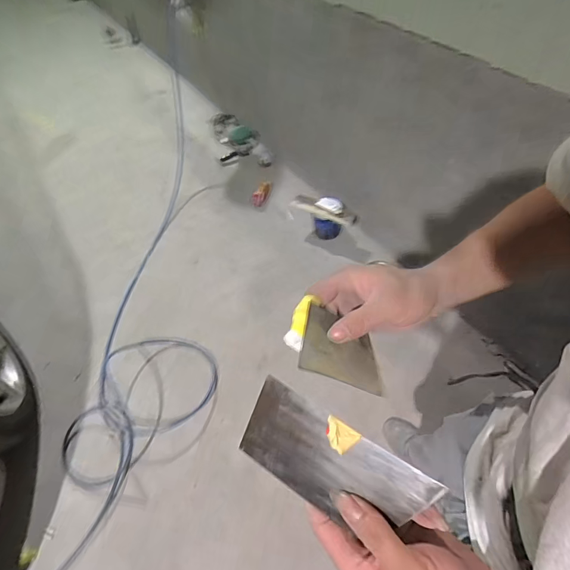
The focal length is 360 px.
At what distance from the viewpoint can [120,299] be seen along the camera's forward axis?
1.82 m

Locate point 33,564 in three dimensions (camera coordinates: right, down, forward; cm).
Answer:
(-79.0, 87.9, 111.7)

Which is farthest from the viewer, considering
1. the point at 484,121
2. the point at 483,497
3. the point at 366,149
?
the point at 366,149

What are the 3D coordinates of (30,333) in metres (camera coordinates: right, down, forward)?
(-1.072, 0.206, 1.515)

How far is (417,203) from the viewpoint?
5.009 feet

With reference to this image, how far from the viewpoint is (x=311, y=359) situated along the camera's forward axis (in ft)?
0.95

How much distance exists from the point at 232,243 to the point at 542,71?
4.403 ft

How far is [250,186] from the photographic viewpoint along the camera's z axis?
198.4 cm

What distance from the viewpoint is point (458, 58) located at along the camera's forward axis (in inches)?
42.26

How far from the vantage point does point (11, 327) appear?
58.69 inches

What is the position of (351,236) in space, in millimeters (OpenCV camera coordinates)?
(338, -246, 1829)

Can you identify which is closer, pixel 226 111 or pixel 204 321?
pixel 204 321

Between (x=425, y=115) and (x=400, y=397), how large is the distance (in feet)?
3.43

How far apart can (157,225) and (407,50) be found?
4.995ft

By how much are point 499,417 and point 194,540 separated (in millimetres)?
1061

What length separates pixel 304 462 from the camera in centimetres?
27.7

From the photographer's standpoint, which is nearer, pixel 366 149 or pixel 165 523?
pixel 165 523

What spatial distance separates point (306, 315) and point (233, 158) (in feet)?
7.08

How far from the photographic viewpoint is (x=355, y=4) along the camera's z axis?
1.36m

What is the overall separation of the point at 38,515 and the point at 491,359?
5.675ft

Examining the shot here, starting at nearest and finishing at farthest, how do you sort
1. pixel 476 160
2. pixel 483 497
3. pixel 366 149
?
pixel 483 497 → pixel 476 160 → pixel 366 149

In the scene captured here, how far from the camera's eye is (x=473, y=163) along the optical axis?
131.1cm

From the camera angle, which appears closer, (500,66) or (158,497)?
(500,66)
